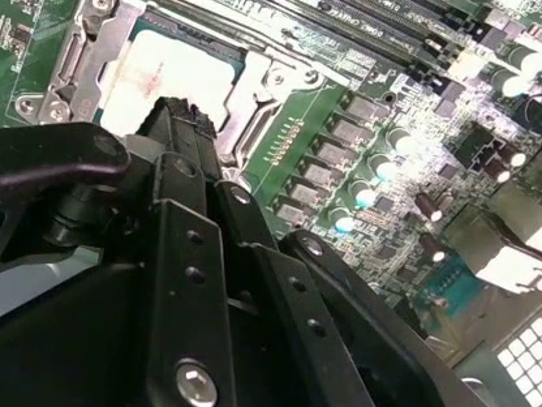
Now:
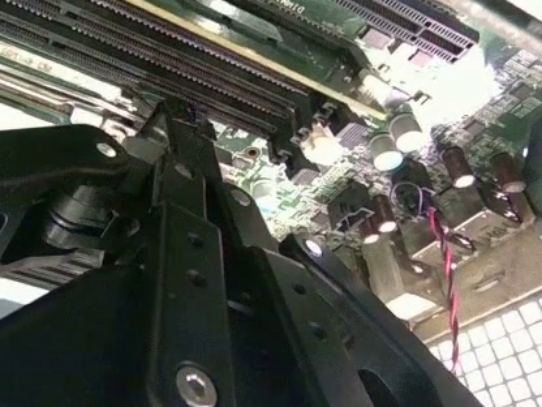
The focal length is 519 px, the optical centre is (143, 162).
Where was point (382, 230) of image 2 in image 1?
[513, 164]
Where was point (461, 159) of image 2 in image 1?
out of view
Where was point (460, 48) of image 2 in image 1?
out of view
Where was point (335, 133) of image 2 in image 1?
[479, 40]
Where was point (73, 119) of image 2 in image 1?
[243, 64]
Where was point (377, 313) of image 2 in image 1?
on the gripper
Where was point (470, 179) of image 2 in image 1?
out of view
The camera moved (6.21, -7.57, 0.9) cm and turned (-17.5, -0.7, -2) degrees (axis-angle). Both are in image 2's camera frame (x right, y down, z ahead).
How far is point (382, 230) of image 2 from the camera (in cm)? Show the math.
Match in image 1: (513, 164)
Lens distortion: too large to triangulate
Depth by eye ≈ 17.5 cm
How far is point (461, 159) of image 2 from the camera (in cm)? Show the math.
Match in image 1: out of view, so can't triangulate
Depth by eye ≈ 15.8 cm
